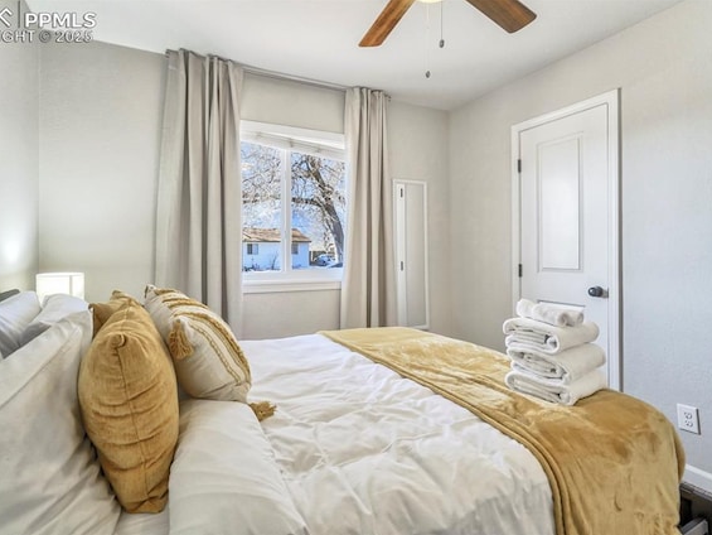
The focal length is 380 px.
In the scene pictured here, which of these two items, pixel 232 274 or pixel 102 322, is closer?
pixel 102 322

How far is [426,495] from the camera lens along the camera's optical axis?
817mm

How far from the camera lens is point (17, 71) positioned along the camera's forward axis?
1.90 meters

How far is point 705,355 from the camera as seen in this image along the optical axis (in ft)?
6.81

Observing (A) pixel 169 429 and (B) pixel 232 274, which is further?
(B) pixel 232 274

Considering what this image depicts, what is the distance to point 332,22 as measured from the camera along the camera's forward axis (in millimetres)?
2306

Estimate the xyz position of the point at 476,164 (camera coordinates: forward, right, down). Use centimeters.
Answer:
(351, 111, -95)

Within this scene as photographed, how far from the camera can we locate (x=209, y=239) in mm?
2674

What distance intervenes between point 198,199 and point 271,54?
3.83ft

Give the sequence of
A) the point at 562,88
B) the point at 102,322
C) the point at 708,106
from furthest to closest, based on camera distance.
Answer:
the point at 562,88
the point at 708,106
the point at 102,322

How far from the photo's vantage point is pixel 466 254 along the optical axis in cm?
364

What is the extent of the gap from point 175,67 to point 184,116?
0.35 metres

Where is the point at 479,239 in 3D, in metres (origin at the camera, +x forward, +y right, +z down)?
(3.50, 1.13, -0.26)

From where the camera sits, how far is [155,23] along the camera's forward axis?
7.55 feet

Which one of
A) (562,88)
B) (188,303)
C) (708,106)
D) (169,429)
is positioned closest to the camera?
(169,429)

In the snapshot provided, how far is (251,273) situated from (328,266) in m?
0.71

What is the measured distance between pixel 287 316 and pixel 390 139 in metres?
1.86

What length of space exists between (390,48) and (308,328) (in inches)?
87.8

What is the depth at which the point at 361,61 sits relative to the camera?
110 inches

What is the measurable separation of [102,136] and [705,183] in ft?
11.9

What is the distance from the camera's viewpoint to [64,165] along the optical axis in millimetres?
2409

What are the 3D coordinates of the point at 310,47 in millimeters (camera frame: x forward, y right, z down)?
(2593, -319, -1522)

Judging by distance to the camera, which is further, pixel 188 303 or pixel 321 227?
pixel 321 227
